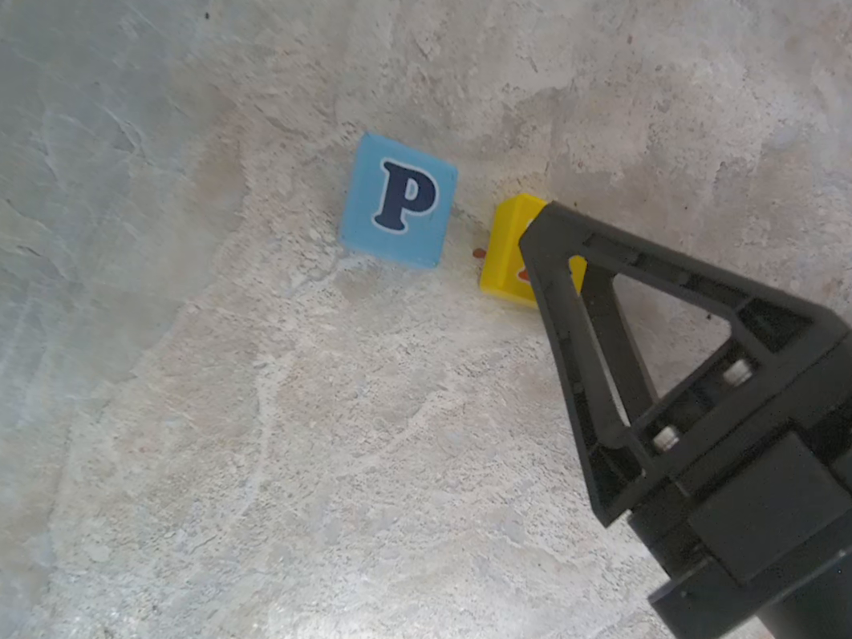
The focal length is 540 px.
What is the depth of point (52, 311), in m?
0.141
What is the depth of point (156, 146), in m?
0.144
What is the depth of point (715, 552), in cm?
11.3
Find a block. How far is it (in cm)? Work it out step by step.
Location: (403, 183)
Opposite edges: (350, 189), (450, 213)
Size in the image = sqrt((450 - 350)**2 + (213 - 189)**2) = 103 px
True size ~ 2.8 cm
Depth = focal length * true size / size in the image = 540 * 2.8 / 103 = 14.7 cm
